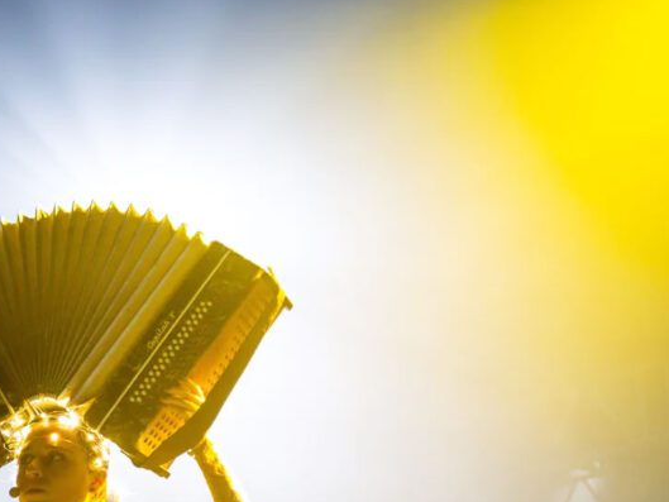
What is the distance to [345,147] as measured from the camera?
684cm

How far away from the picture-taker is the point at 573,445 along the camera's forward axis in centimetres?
771

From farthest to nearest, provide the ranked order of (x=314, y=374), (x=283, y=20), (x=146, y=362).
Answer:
(x=314, y=374)
(x=283, y=20)
(x=146, y=362)

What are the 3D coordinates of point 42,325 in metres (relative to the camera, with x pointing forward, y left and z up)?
(2.23, 0.72, -0.18)

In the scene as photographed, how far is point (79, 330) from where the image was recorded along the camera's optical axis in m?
2.19

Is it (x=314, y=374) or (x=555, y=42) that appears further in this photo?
(x=314, y=374)

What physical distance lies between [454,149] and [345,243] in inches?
46.2

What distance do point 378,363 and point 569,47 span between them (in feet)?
10.0

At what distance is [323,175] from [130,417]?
5.00 meters

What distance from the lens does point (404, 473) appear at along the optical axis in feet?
26.1

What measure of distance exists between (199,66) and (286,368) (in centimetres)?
272

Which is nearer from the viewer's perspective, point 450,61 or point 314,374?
point 450,61

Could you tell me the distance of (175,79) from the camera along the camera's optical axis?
6.19 meters

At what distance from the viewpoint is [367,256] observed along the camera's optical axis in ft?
24.8

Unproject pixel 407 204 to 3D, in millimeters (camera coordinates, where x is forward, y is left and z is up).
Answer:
(7248, -574, 365)

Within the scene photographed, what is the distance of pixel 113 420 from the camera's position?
204 cm

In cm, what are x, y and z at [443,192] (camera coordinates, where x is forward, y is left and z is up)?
(717, -84, 45)

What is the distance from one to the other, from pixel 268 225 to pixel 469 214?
1586 millimetres

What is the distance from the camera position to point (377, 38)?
21.2ft

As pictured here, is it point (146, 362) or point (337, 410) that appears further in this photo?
point (337, 410)

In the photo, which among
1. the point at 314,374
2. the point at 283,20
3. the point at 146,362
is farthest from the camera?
the point at 314,374

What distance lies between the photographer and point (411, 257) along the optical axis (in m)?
7.59

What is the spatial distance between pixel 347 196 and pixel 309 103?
2.90ft
